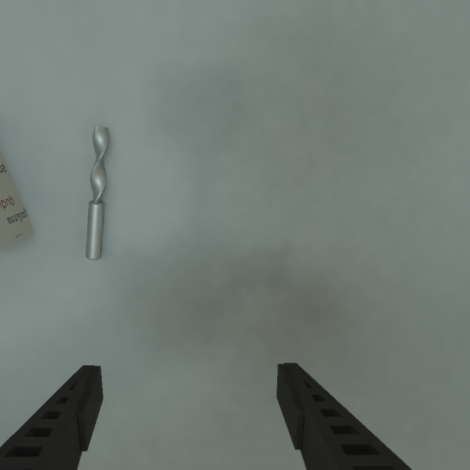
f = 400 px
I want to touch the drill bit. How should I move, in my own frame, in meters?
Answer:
0.064 meters to the left, 0.047 meters up and 0.156 meters forward
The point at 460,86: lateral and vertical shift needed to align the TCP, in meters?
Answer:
0.183 meters to the right and 0.118 meters up
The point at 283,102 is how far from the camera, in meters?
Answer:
0.273 meters
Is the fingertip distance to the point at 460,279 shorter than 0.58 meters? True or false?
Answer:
true
